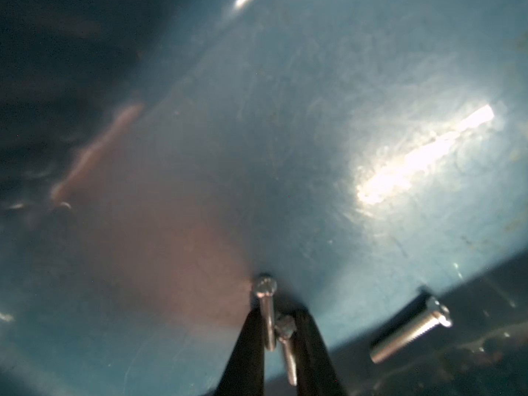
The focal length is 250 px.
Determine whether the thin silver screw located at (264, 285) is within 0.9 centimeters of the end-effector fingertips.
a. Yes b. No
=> b
